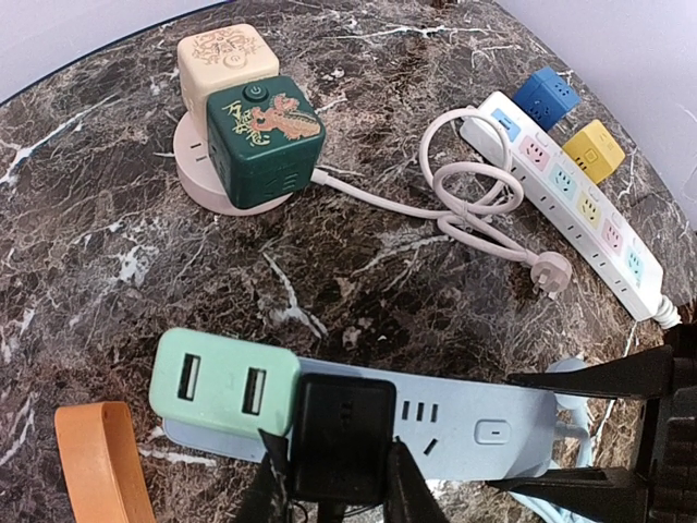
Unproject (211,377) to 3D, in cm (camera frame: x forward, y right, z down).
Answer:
(9.2, -3.4, 3.0)

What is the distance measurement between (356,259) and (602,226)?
0.885 ft

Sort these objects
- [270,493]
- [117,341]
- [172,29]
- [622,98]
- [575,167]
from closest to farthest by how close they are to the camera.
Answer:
[270,493]
[117,341]
[172,29]
[575,167]
[622,98]

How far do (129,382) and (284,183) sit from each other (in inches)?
6.36

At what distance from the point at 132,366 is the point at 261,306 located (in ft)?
0.316

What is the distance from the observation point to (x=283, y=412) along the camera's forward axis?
0.296ft

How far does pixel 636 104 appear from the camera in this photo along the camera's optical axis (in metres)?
0.494

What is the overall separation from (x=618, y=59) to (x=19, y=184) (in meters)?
0.865

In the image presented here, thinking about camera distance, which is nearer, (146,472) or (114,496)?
(114,496)

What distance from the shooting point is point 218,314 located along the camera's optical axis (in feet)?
0.773

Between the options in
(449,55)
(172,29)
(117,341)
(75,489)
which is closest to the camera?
(75,489)

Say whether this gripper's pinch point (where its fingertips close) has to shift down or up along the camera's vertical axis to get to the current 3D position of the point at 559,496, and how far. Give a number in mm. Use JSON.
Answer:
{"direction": "down", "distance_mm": 43}

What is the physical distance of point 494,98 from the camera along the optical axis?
34.5cm

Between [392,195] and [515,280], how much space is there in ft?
0.431

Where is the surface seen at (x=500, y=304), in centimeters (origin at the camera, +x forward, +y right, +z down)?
(29.1, 13.4, 3.4)

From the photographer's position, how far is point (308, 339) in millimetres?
245

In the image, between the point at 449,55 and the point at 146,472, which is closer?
the point at 146,472

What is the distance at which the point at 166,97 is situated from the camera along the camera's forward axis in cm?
28.5

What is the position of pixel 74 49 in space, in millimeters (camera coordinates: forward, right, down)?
(287, -285, -230)

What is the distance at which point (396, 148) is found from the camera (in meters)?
0.322

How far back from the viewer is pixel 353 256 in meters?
0.274

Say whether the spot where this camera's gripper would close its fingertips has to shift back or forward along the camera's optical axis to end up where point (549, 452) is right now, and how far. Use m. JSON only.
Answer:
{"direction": "forward", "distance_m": 0.049}

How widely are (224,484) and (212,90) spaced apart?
0.239m

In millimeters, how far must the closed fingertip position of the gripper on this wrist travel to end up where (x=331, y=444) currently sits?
14

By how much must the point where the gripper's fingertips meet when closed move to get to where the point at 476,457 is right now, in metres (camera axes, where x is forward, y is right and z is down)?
(0.044, 0.056, 0.028)

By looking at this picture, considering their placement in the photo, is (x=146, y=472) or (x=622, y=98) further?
(x=622, y=98)

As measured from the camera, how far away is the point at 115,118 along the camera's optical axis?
0.876ft
